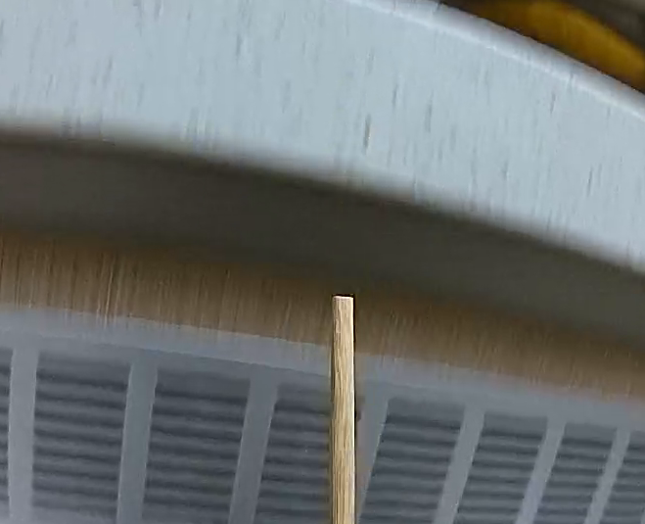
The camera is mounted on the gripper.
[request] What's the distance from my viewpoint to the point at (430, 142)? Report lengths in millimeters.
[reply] Around 159mm.
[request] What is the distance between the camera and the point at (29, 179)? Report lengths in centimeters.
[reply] Around 15.9cm.
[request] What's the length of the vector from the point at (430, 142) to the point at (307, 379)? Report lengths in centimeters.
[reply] Around 8.0cm.
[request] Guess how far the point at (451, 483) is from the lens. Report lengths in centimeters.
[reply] Around 20.0cm.
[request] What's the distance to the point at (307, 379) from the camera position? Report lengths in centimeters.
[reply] Around 18.4cm.
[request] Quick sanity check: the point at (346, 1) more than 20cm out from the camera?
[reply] No.
